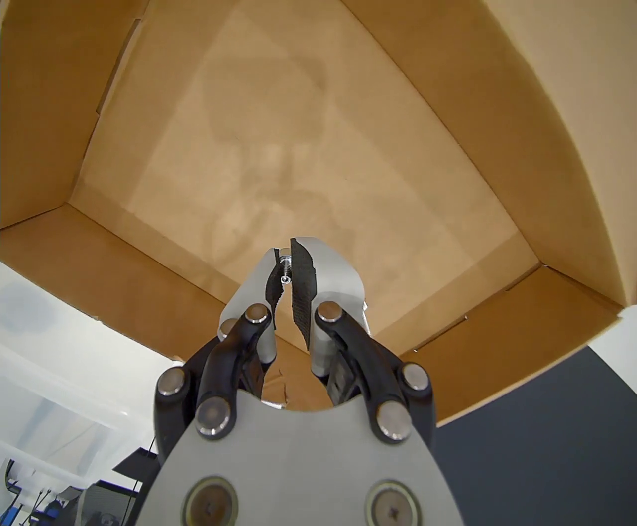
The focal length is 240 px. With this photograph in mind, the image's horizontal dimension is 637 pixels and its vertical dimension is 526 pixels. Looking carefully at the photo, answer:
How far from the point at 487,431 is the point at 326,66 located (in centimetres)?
57.8

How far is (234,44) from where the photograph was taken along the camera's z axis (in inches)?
4.78

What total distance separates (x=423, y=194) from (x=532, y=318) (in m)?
0.12

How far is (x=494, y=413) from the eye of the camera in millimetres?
378

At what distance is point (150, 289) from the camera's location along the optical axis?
0.546 ft

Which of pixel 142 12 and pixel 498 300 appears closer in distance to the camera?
pixel 142 12

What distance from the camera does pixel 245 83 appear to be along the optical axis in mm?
130

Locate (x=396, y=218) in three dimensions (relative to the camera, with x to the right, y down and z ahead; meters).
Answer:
(0.062, -0.026, 0.166)

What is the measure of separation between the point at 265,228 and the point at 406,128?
0.365 feet

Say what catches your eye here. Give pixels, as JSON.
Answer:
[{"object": "small threaded bolt", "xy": [284, 266]}]

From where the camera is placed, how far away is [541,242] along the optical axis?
153mm

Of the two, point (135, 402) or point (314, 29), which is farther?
point (135, 402)

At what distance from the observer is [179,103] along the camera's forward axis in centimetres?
13.6

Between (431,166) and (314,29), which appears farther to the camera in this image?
(431,166)

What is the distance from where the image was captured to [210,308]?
19.1 centimetres

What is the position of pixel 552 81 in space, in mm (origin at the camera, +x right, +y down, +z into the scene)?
(86, -61, 73)

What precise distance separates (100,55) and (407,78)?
0.532 ft

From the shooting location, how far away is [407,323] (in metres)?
0.21
